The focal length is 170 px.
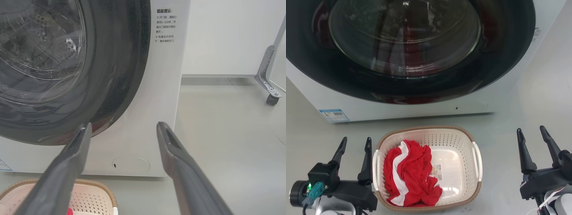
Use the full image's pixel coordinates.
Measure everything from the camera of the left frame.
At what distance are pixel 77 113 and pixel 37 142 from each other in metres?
0.141

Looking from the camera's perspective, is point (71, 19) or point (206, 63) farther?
point (206, 63)

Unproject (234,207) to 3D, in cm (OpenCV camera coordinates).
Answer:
(25.8, 27.9, 45.5)

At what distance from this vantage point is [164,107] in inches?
14.20

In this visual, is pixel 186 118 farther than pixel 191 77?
No

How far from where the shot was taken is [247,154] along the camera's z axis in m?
0.608

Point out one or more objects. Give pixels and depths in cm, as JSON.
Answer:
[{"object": "washing machine", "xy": [162, 89], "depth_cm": 33.6}, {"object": "Chinese notice", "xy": [164, 26], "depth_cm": 27.2}]

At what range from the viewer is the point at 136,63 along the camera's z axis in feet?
0.902

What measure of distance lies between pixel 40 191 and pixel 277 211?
0.615 metres

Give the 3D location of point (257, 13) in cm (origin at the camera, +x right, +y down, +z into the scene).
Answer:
(49.4, -40.5, 77.6)

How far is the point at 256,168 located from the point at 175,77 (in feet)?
1.555

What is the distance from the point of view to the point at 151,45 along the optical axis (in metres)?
0.285

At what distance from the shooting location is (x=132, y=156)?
44.9cm

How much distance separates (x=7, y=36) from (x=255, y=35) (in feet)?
3.165

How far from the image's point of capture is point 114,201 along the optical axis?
32.8 cm

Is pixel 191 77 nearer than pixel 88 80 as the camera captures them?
No

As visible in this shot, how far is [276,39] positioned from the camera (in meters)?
0.848

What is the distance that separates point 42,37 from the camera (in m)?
0.316
